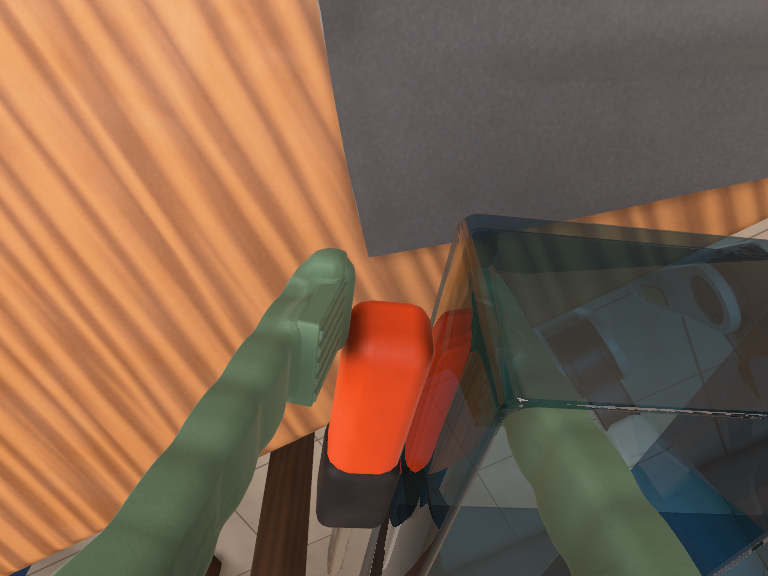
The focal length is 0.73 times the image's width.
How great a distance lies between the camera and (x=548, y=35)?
0.303 meters

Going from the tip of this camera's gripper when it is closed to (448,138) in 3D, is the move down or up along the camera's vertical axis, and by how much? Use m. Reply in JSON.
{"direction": "up", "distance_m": 0.093}

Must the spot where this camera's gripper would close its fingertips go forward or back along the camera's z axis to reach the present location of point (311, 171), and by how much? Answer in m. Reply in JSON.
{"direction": "forward", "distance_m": 0.159}

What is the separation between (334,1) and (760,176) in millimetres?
277

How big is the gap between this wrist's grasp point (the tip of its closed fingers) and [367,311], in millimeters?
10

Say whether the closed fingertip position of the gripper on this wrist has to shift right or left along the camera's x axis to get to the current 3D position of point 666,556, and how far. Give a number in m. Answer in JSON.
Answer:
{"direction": "right", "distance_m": 0.040}

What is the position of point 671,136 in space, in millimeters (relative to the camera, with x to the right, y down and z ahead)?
(171, -90, 337)

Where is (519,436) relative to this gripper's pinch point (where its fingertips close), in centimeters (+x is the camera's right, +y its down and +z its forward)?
(2.7, 2.9, -4.5)

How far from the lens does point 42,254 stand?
0.347 metres

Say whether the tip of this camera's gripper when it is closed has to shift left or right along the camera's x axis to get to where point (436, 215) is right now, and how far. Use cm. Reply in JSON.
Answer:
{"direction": "right", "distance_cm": 2.7}

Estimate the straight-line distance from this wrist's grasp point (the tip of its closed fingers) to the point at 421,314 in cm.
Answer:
0.8

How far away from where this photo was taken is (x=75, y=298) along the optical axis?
36.1cm

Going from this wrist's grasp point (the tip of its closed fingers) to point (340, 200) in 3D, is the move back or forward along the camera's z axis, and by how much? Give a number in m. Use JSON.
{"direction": "forward", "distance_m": 0.168}

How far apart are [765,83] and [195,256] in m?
0.354

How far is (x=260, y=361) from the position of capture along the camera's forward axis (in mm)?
122

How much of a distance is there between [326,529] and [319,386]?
4.962 feet

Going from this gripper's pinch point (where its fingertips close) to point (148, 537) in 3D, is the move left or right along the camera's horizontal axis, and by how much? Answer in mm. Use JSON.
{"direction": "left", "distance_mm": 38}

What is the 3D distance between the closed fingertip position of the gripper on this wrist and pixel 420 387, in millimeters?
27

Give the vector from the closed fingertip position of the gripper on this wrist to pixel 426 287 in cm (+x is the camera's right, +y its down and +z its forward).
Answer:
(2.3, -0.6, 19.7)

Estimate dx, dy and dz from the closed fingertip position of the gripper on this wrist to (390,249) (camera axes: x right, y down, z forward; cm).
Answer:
(-0.1, -3.0, 17.8)
